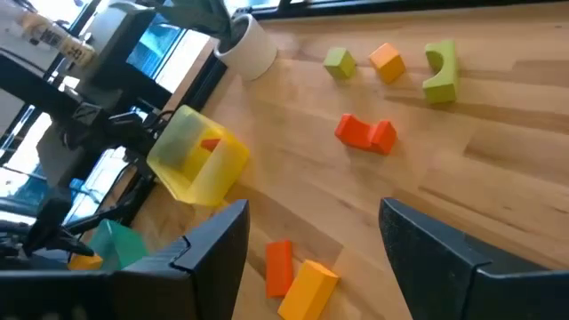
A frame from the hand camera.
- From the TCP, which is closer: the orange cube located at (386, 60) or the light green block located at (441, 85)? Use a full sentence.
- Of the light green block located at (441, 85) and the orange cube located at (386, 60), the fingertips are closer to the light green block.
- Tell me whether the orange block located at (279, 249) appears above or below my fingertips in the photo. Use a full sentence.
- The orange block located at (279, 249) appears below the fingertips in the photo.
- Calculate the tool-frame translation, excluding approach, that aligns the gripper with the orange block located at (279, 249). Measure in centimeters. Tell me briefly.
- You'd move 2.3 centimeters left and 16.3 centimeters down.
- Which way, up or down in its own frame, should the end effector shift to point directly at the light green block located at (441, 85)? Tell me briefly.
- It's up in the gripper's frame.
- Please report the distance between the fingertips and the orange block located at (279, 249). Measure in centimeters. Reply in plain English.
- Distance from the fingertips to the orange block located at (279, 249): 25.0 centimeters.
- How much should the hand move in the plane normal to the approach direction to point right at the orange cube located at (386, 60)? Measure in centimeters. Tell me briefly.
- Shift 10.6 centimeters right and 4.7 centimeters up.
